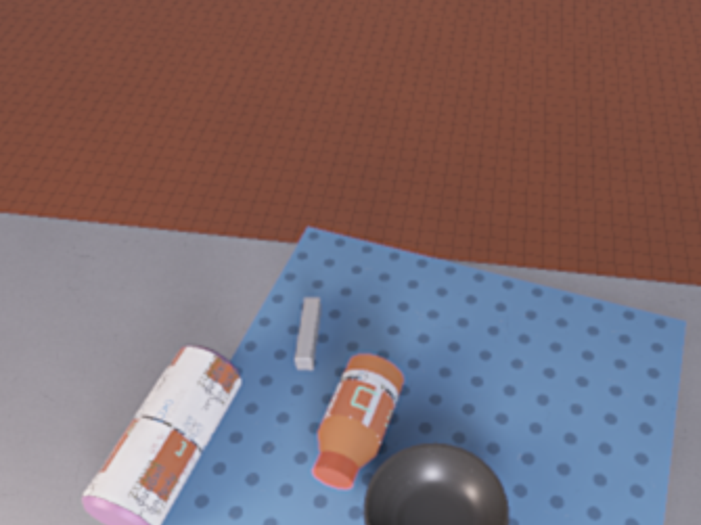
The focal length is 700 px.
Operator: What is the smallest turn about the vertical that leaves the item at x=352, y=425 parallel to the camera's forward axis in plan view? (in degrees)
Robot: 24°
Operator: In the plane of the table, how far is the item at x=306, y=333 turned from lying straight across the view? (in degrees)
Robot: 85°
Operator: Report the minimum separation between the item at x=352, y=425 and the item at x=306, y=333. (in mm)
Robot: 33 millimeters
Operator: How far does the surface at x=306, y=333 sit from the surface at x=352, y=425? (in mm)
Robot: 113 millimeters
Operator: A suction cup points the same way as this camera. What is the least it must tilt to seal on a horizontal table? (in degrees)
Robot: 42°
